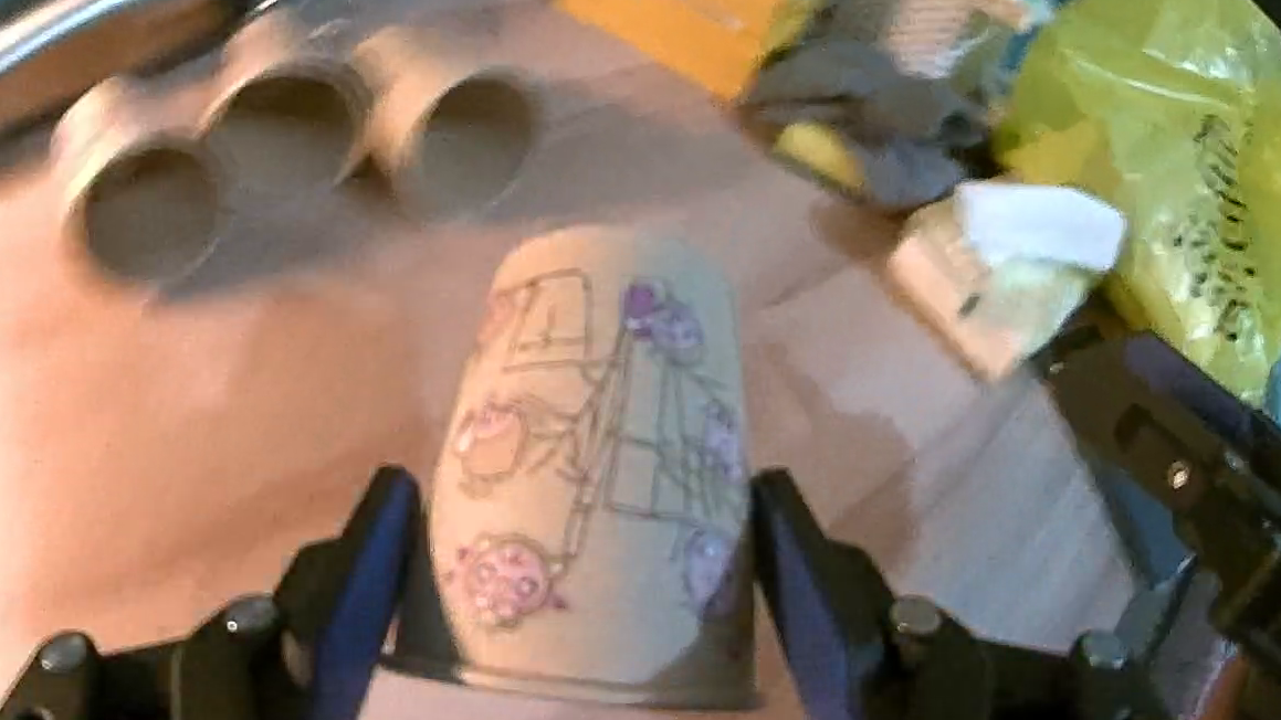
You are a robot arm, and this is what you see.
Q: To get the paper cup near (599, 464) onto the steel flask near (84, 33), is the required image direction down or up?
A: Up
Q: When the paper cup near (599, 464) is moved to the steel flask near (84, 33), does it go right or left in the photo?
A: Left
Q: Does the paper cup near (599, 464) measure under 0.1 m across?
A: Yes
Q: compared to the steel flask near (84, 33), is the paper cup near (599, 464) farther from or closer to the camera?
A: Closer
